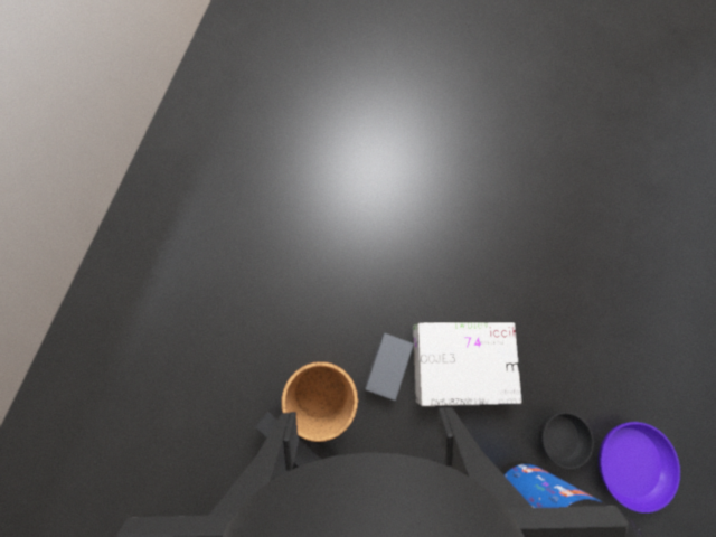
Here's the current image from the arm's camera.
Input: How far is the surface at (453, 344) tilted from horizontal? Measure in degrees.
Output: 0
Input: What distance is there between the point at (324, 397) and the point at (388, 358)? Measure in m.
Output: 0.08
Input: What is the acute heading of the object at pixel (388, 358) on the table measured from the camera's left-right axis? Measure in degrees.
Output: 70
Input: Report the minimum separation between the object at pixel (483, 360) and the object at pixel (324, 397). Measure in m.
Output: 0.07
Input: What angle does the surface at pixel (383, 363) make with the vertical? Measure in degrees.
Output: 90
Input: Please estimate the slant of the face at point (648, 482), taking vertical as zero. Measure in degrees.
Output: 90
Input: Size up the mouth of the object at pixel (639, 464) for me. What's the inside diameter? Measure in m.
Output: 0.09
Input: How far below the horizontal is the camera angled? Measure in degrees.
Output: 77
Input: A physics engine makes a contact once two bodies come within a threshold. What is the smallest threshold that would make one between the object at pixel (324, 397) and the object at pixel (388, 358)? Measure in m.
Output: 0.02
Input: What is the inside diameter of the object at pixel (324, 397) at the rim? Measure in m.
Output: 0.06
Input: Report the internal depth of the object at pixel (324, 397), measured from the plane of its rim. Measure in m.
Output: 0.08
